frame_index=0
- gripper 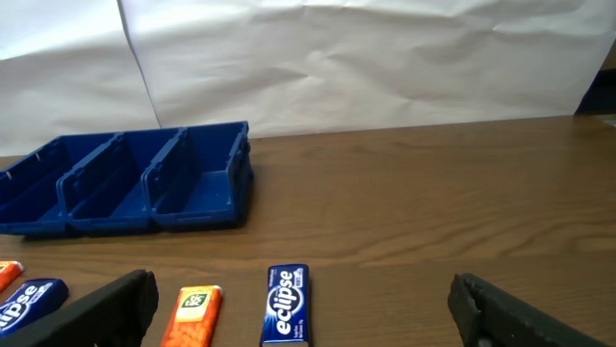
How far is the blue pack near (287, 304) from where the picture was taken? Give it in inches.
10.5 inches

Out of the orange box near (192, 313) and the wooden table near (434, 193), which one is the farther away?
The wooden table

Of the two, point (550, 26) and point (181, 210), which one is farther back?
Point (550, 26)

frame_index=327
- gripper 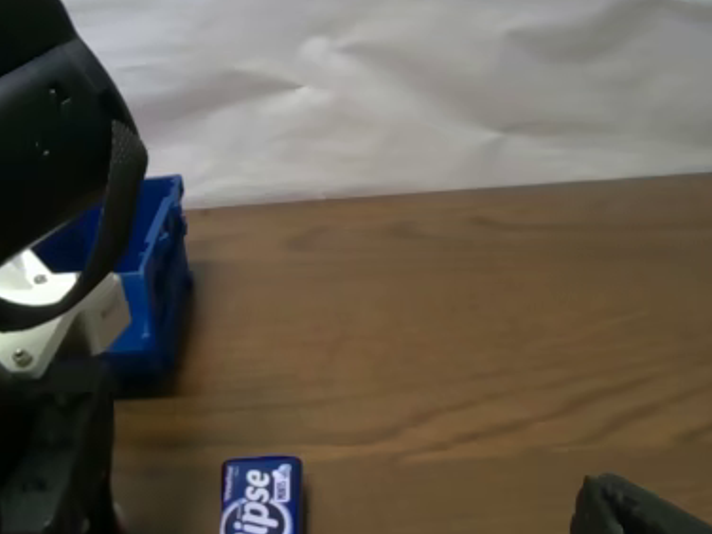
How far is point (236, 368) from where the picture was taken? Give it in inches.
15.4 inches

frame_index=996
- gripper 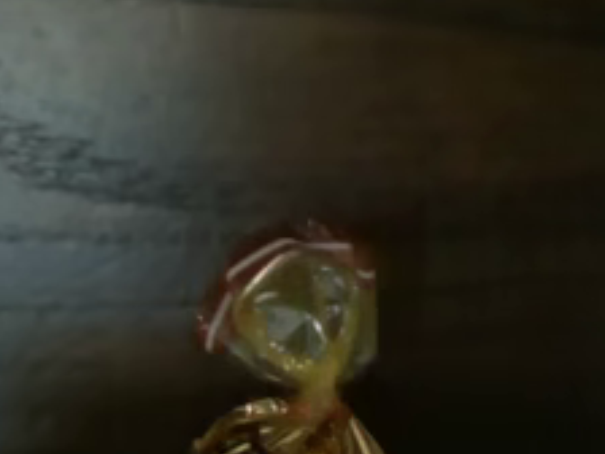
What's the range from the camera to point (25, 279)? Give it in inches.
3.6 inches

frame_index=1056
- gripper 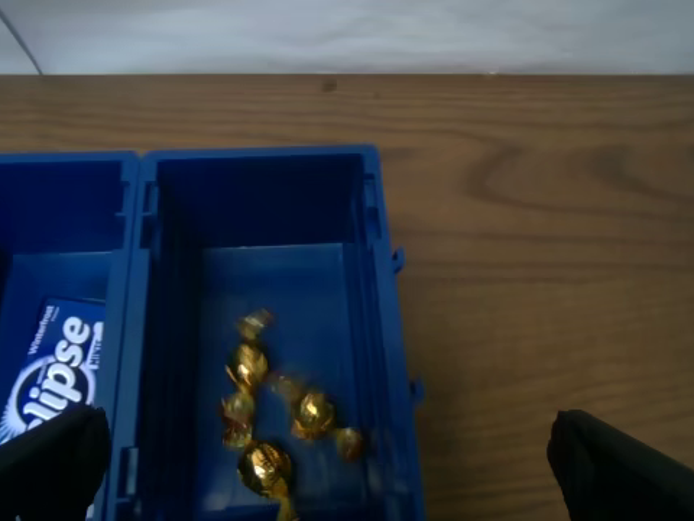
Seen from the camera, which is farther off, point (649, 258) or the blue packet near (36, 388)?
Point (649, 258)

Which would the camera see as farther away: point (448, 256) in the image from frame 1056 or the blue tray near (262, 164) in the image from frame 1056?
Point (448, 256) in the image from frame 1056

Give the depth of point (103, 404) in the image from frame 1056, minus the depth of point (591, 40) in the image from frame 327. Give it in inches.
-16.5 inches

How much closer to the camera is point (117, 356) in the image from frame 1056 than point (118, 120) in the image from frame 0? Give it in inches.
16.8 inches

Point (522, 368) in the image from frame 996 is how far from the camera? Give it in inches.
3.6 inches

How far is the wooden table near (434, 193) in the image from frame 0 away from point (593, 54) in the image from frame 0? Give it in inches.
16.5 inches

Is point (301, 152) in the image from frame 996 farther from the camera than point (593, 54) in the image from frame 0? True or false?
False

